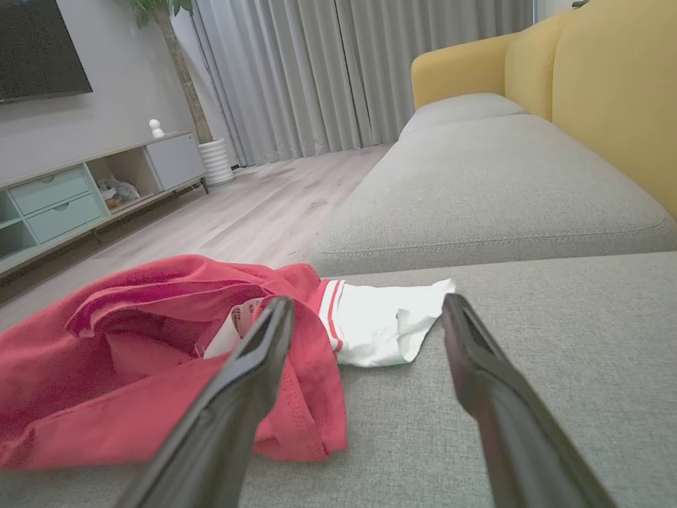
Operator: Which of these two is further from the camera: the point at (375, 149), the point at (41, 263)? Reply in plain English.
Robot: I think the point at (375, 149).
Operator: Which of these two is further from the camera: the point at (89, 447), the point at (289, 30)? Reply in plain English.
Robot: I think the point at (289, 30).
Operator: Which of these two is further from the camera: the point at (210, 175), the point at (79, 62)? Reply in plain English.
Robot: I think the point at (210, 175).
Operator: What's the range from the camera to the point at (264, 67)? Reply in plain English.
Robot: 11.9 ft or so.
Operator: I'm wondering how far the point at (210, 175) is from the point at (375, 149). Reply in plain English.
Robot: Straight line: 4.9 ft.
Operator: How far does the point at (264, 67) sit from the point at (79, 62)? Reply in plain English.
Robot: It's about 5.3 ft.
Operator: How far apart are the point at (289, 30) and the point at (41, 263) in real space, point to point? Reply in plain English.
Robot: About 8.9 ft, straight-line.
